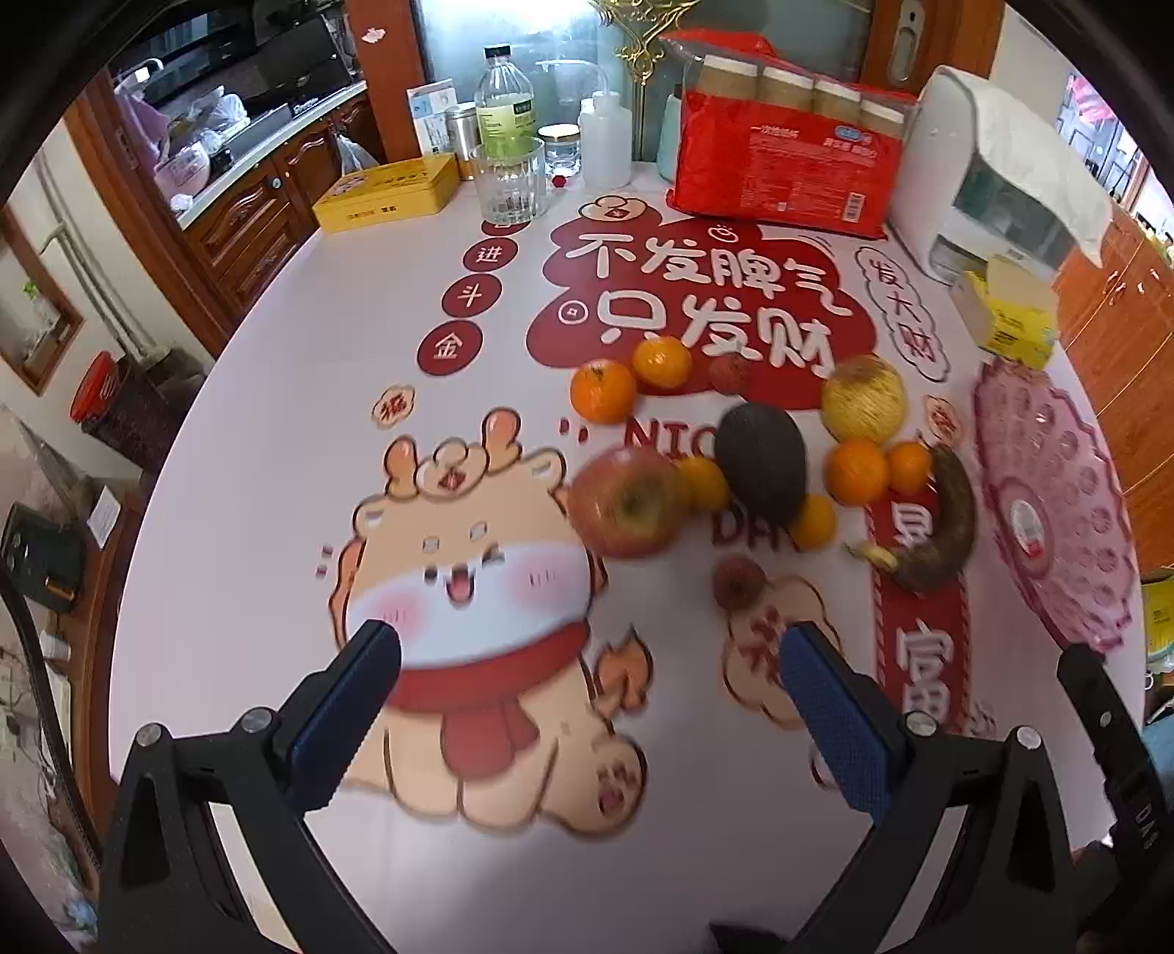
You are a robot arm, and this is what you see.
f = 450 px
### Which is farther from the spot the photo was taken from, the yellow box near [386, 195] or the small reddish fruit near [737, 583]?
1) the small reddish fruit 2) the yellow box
2)

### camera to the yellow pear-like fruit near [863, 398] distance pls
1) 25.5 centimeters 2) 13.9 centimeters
1)

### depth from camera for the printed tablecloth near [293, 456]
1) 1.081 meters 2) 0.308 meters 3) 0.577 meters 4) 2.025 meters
2)

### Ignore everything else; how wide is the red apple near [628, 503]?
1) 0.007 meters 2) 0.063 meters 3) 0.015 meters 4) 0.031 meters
2)

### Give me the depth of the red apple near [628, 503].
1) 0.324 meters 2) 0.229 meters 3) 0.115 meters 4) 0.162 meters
2)

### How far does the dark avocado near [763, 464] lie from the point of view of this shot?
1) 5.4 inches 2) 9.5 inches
2)

